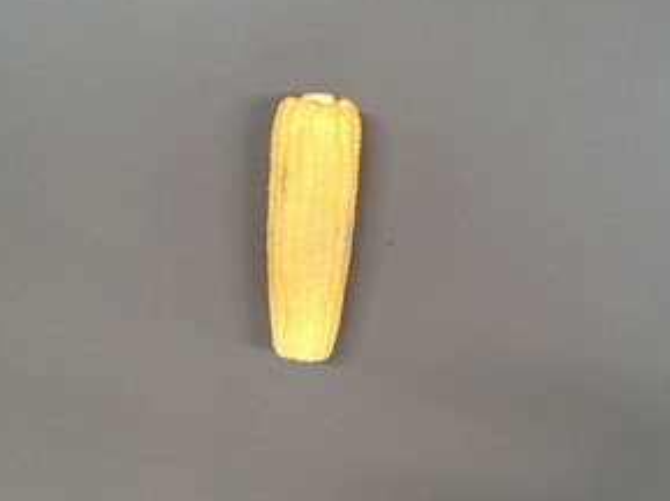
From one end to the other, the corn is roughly 6.1 inches.
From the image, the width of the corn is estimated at 1.9 inches.
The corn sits 19.5 inches from the camera.
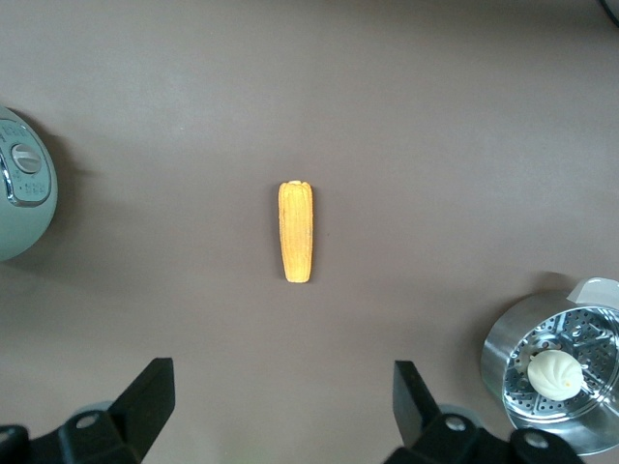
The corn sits 21.7 inches from the camera.
